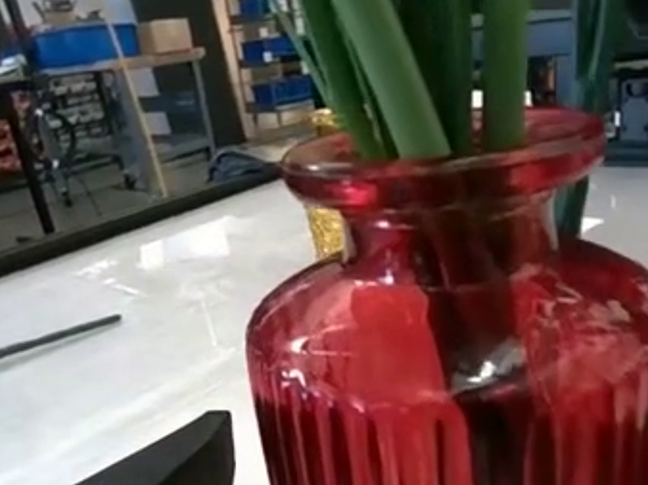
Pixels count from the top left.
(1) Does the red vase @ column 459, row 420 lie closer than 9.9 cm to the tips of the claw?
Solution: yes
